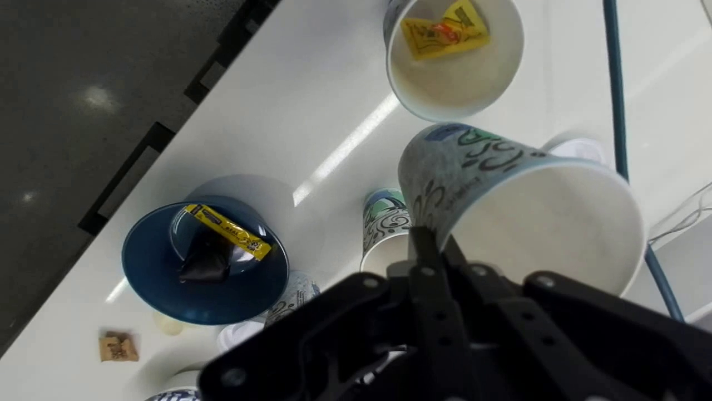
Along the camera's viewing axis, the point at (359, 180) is 48 cm out.
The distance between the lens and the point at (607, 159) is 50 cm.
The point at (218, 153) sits 45 cm from the camera.
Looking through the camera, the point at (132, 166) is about 58 cm away.
